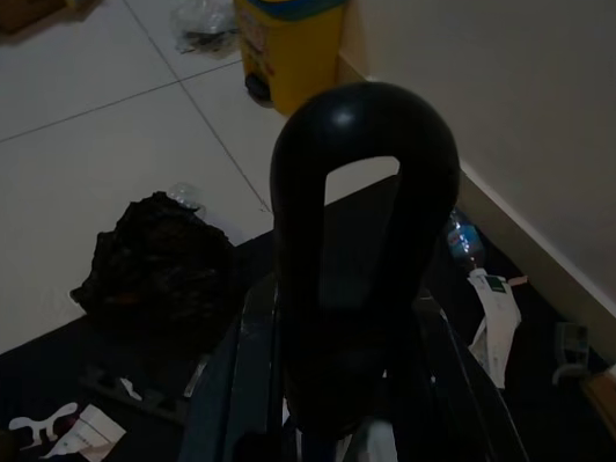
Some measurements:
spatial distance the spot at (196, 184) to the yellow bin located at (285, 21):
35 cm
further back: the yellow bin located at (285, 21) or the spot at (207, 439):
the yellow bin located at (285, 21)
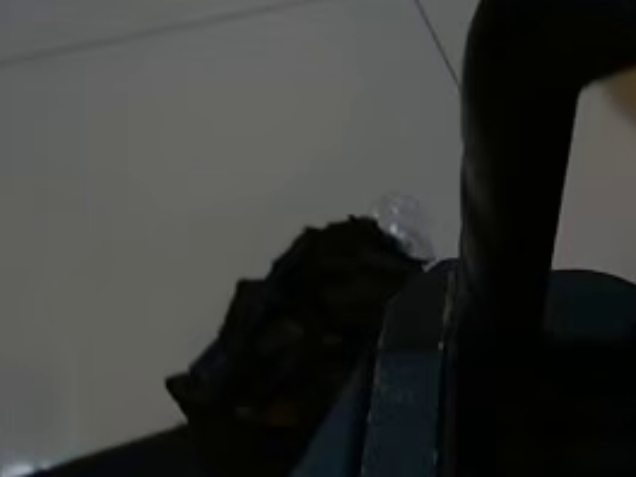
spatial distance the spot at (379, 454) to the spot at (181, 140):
97 cm
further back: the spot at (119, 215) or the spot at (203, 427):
the spot at (119, 215)
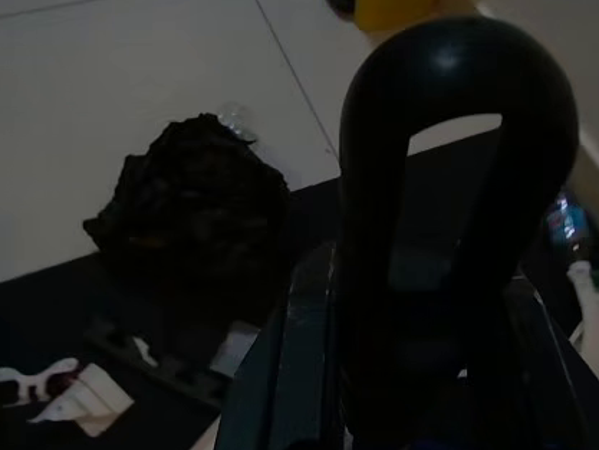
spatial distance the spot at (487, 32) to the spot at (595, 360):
70 cm
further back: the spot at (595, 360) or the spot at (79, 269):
the spot at (79, 269)
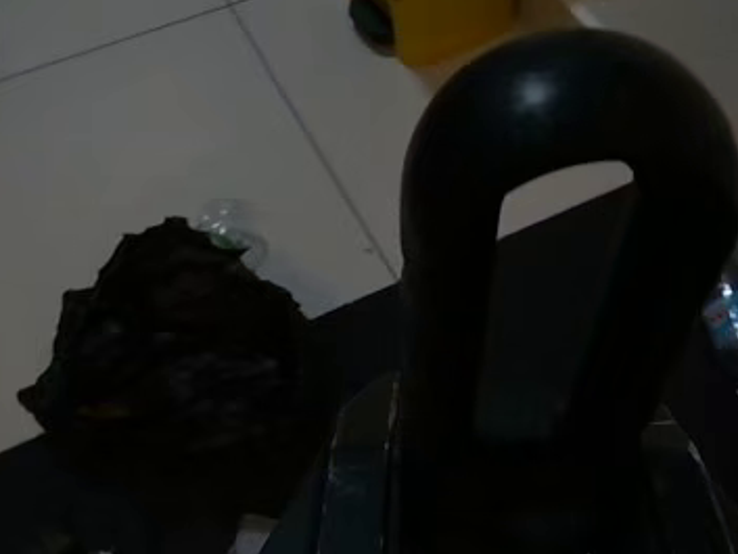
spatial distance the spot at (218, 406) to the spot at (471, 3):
56 cm
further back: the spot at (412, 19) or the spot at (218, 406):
the spot at (412, 19)
